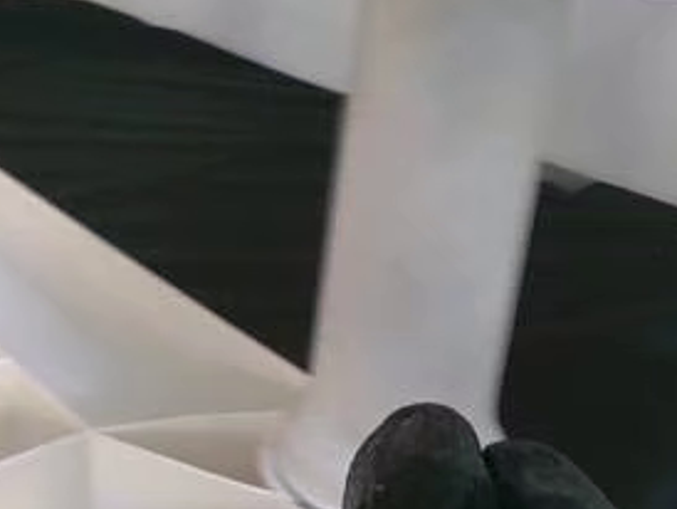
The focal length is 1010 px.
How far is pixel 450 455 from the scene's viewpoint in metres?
0.082

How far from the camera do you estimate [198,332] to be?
0.897ft

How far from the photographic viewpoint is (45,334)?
0.984 ft

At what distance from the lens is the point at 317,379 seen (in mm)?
206

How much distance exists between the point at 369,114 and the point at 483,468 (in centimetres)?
11.2

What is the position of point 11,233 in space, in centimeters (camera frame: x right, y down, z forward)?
(-10.4, -0.6, 33.0)

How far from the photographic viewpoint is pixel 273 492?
8.02 inches

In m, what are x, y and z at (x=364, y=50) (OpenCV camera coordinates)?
(0.005, -0.037, 0.186)

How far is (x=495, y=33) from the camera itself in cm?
17.1

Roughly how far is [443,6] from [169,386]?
0.487 ft

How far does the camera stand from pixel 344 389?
20.1cm

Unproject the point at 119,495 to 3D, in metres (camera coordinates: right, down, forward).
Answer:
(-0.046, 0.051, 0.213)

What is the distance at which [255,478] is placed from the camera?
22.1 centimetres

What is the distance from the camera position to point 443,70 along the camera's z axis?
0.175 meters

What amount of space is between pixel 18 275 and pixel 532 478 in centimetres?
26.9
